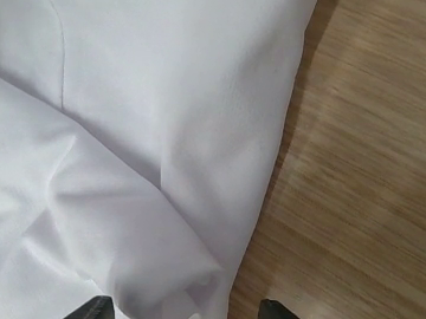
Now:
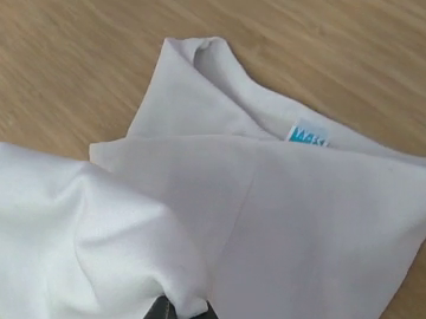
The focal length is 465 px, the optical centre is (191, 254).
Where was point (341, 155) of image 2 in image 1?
out of view
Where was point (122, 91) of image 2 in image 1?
out of view
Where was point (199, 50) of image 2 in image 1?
out of view
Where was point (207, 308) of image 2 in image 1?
on the gripper
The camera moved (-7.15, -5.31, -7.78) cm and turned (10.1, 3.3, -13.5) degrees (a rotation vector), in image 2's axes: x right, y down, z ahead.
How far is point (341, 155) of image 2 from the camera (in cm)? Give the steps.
Match in image 1: out of view, so can't triangulate
Depth ≈ 26.0 cm
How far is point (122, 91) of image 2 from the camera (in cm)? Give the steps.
Match in image 1: out of view, so can't triangulate
Depth ≈ 33.5 cm
